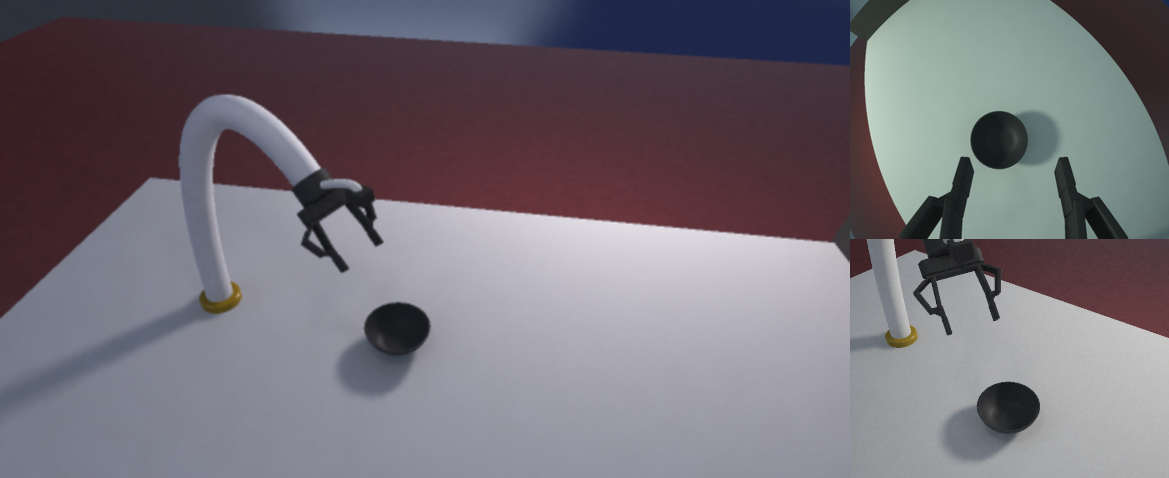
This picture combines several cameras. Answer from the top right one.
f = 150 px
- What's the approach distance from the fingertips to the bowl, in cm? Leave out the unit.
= 20.2
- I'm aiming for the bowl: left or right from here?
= left
